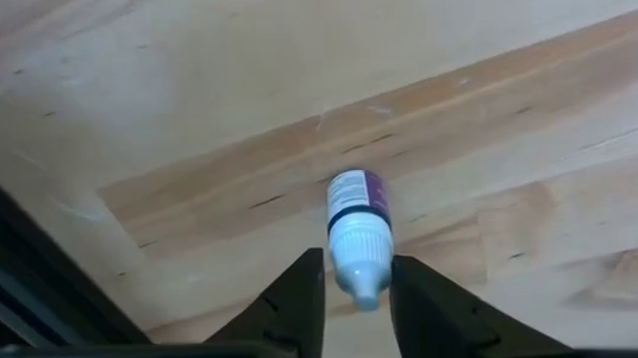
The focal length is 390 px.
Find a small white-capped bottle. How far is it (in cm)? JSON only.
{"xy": [361, 243], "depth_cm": 10.1}
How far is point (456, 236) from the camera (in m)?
0.141
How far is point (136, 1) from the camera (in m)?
0.098
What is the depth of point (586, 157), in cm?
12.3
